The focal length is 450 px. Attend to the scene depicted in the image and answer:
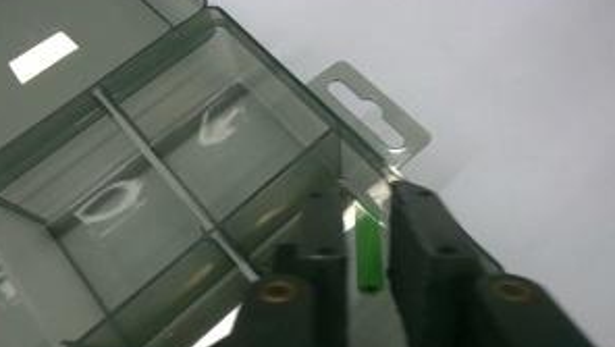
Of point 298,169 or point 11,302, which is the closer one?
point 298,169

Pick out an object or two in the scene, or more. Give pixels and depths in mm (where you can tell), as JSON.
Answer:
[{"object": "box", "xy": [202, 136], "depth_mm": 181}, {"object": "small green peg", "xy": [368, 252]}]

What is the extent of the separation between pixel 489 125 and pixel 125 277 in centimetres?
14.7

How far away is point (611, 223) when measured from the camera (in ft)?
0.504

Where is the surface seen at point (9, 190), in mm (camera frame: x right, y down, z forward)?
(-100, 6, 156)

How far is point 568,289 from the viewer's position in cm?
14.6

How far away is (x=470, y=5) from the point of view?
19.7 cm

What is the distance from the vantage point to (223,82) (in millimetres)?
190

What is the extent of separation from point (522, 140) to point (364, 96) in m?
0.070

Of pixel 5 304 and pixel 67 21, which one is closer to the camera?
pixel 5 304

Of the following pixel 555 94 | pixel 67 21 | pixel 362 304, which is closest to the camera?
pixel 362 304

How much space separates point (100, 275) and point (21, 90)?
9.3 cm

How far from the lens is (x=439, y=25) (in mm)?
194

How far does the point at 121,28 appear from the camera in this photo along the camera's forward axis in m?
0.207

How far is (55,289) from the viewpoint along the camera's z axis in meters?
0.138

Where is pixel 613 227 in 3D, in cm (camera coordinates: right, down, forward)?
(10.9, 1.9, 15.3)

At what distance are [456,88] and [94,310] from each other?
157 mm

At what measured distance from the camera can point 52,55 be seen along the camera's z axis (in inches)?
8.03
